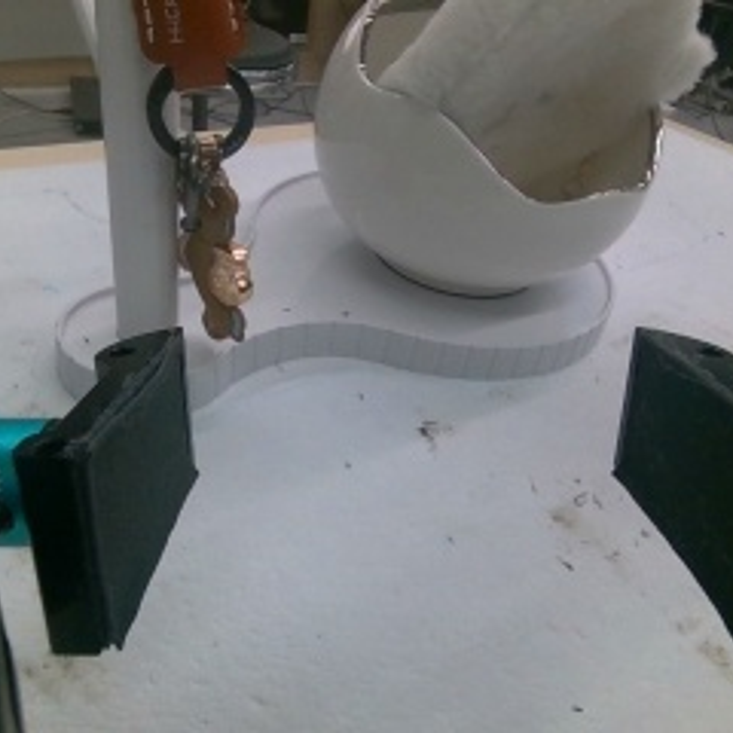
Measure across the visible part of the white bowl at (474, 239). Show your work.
Actual size ≈ 12.4 cm
Opposite edges: (319, 102), (621, 233)
Size in the image = sqrt((621 - 319)^2 + (233 - 102)^2) = 329 px
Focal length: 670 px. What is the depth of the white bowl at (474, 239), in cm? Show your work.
Depth = focal length * actual size / size in the image = 670 * 12.4 / 329 = 25.3 cm
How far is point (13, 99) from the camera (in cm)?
204.8
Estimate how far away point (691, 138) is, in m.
0.600
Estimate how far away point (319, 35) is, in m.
2.517
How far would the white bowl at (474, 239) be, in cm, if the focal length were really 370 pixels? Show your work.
Depth = focal length * actual size / size in the image = 370 * 12.4 / 329 = 13.9 cm
